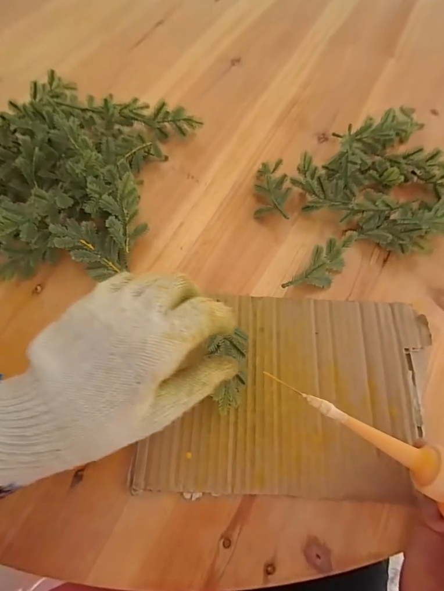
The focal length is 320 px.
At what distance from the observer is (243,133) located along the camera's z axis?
418 mm

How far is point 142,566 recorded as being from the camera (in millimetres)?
236

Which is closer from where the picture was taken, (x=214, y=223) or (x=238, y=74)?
(x=214, y=223)

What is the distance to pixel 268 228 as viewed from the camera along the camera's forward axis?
363 mm

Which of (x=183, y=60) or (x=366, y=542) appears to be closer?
(x=366, y=542)

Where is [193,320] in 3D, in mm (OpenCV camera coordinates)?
(-17, 14, 188)

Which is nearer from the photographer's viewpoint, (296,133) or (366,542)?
(366,542)

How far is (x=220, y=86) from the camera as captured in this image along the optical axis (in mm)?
456

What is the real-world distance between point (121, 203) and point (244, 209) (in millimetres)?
136

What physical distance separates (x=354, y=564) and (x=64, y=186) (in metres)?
0.42

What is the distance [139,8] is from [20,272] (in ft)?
1.64

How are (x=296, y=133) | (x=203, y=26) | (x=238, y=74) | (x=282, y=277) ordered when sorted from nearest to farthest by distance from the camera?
(x=282, y=277)
(x=296, y=133)
(x=238, y=74)
(x=203, y=26)

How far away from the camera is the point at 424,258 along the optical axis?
355 mm

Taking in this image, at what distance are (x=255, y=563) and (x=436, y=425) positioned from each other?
7.44 inches

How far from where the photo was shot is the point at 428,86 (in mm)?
483

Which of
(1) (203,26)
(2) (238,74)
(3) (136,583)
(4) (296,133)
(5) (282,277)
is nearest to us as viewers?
(3) (136,583)

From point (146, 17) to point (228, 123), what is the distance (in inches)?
10.84

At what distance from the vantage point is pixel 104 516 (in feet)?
0.81

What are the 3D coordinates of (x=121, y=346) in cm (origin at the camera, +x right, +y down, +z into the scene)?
(-5.2, 2.7, 16.9)

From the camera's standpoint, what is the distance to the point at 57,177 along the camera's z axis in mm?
359

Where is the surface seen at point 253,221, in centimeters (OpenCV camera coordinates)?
(3.5, -8.4, 36.6)

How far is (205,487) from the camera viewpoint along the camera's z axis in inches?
9.92

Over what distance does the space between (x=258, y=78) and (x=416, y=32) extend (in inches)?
12.02
